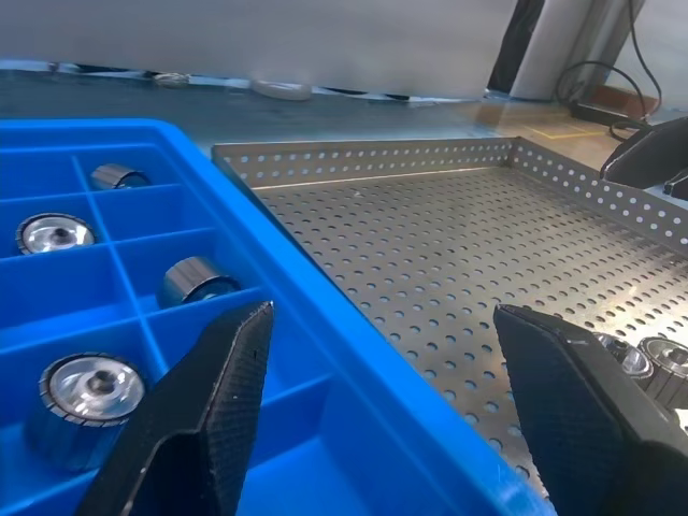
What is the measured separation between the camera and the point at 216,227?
0.21 m

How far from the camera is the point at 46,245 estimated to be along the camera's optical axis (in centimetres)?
19.4

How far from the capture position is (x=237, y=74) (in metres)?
0.61

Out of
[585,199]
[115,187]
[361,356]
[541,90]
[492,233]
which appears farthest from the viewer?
[541,90]

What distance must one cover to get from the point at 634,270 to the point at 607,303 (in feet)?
0.27

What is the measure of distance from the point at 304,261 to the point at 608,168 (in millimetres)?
154

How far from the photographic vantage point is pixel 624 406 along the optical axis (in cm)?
6.3

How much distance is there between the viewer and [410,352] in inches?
9.12

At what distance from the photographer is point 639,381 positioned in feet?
0.71

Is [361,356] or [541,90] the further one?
[541,90]

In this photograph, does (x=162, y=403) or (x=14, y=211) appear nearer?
(x=162, y=403)

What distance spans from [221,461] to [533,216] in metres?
0.42

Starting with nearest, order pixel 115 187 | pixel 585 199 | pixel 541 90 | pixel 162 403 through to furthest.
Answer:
pixel 162 403 < pixel 115 187 < pixel 585 199 < pixel 541 90

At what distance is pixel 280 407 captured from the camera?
0.455 ft

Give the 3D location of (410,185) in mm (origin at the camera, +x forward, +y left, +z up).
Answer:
(424, -66, 78)

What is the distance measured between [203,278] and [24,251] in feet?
0.27

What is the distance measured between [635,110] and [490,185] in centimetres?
75.6

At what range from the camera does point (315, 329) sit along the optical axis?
156 mm

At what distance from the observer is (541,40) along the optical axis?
895 millimetres

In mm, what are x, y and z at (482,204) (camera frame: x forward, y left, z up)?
(422, -138, 58)

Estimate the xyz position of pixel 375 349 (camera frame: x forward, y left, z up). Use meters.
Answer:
(0.141, -0.011, -0.029)

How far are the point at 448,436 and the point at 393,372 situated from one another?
25 millimetres
